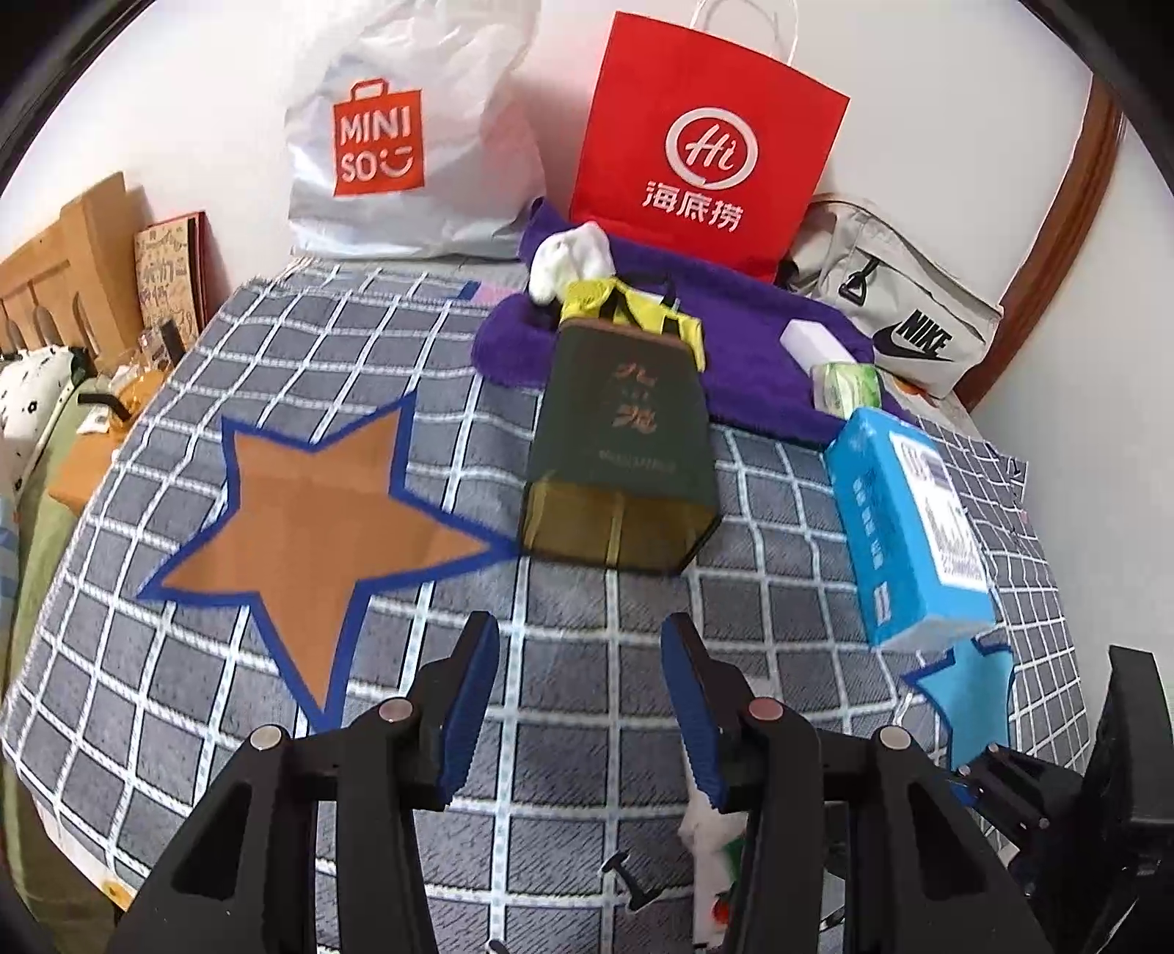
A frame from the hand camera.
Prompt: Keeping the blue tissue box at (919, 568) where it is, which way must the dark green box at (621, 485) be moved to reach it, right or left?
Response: right

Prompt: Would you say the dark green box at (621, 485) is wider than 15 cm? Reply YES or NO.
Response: NO

